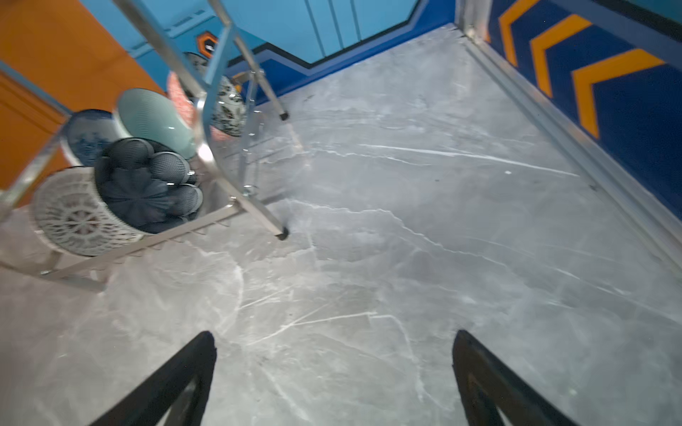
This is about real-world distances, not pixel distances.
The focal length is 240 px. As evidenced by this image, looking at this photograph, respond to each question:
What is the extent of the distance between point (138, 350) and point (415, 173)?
390 mm

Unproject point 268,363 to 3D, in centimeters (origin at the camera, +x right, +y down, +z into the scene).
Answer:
(-6.4, 14.2, 23.5)

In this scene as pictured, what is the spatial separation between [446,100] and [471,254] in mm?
211

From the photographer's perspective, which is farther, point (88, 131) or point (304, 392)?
point (88, 131)

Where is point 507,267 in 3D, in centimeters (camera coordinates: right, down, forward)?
(15.3, 4.9, 21.0)

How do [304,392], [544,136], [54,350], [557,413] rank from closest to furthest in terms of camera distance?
[557,413]
[304,392]
[544,136]
[54,350]

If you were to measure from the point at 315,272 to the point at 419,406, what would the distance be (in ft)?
0.464

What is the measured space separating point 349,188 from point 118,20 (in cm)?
46.3

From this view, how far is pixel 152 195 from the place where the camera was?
29.9 centimetres

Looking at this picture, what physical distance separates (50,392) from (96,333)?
0.233 ft

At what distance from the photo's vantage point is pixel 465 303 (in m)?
0.207

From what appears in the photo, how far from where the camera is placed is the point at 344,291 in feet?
0.806

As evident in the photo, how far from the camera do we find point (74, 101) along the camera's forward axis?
0.470 m

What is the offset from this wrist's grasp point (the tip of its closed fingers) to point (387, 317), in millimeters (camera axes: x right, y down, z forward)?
(49, 44, 126)

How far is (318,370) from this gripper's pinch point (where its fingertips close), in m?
0.151

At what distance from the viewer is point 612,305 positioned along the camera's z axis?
17.7cm

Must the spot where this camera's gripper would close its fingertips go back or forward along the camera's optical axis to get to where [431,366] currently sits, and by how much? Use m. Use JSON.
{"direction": "forward", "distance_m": 0.098}

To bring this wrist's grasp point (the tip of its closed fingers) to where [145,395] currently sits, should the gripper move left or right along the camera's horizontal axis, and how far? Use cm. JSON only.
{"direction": "left", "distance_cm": 5.0}

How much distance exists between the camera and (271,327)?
251 mm

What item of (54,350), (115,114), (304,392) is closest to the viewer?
(304,392)

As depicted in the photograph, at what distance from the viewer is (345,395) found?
202 mm

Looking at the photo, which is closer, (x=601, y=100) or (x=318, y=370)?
(x=318, y=370)

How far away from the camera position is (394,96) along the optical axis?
14.55 inches

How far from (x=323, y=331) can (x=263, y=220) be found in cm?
12.7

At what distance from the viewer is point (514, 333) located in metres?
0.187

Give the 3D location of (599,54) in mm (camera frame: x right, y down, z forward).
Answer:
(287, -154, 258)

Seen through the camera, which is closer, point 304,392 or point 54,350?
point 304,392
